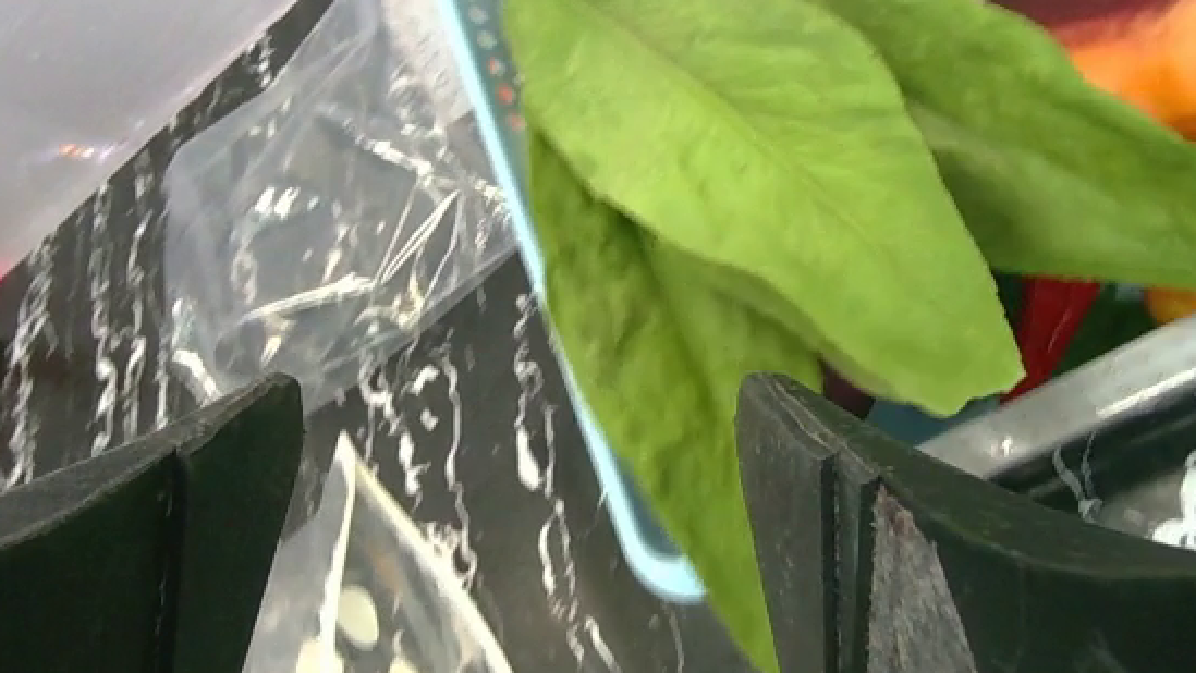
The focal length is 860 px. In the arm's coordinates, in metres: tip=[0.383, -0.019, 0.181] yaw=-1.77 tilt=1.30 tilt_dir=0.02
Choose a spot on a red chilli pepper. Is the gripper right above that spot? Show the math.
Red chilli pepper: pixel (1055, 303)
Spot straight below the gripper: (858, 480)
Gap right in the picture: about 0.069 m
Gap up in the picture: about 0.036 m
Picture right, in the arm's axes = (cos(yaw), sin(yaw)) = (cos(-1.77), sin(-1.77)) = (-0.198, -0.980)
Picture up, in the arm's axes = (-sin(yaw), cos(yaw)) = (0.980, -0.198)
Move = gap right * picture right + gap up * picture up = 0.069 * (-0.198, -0.980) + 0.036 * (0.980, -0.198) = (0.022, -0.075) m
Target = tip + move = (0.383, -0.019) + (0.022, -0.075) = (0.405, -0.094) m
Length of the move = sqrt(0.022^2 + (-0.075)^2) = 0.078 m
Lined up (within 0.02 m)? 0.078 >= 0.02, so no
